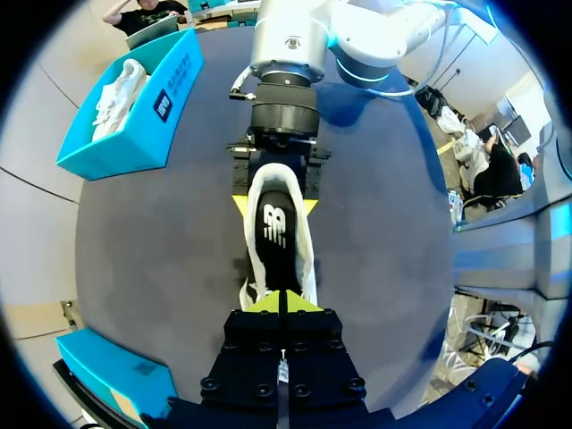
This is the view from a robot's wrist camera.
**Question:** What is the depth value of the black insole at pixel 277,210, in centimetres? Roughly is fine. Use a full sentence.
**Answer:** The distance from the camera to the black insole at pixel 277,210 is 26 centimetres.

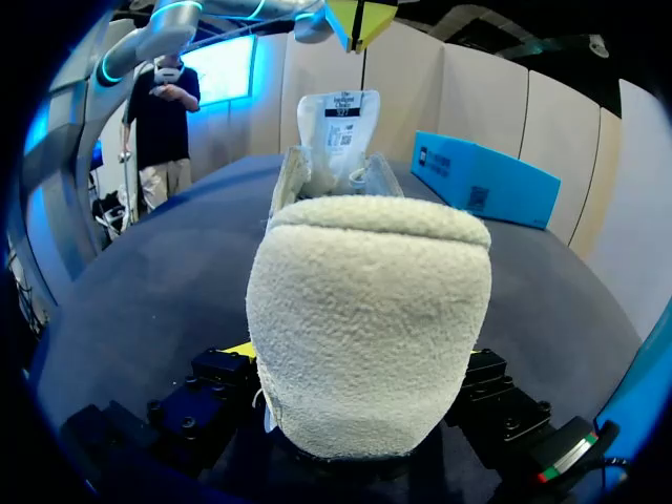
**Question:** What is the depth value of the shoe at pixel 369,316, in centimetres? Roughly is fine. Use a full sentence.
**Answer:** The distance from the camera to the shoe at pixel 369,316 is 5 centimetres.

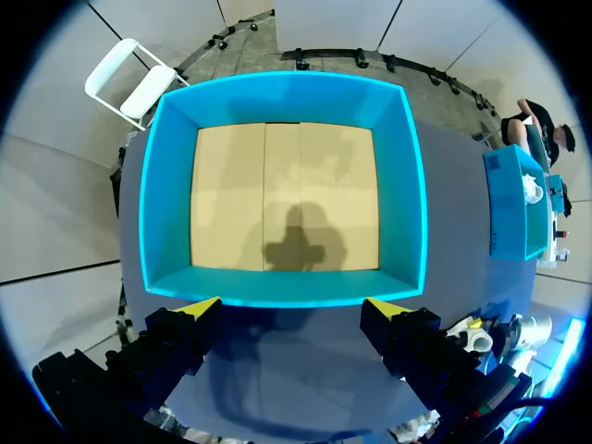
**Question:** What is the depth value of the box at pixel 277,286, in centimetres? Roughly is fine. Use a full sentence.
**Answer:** The distance from the camera to the box at pixel 277,286 is 26 centimetres.

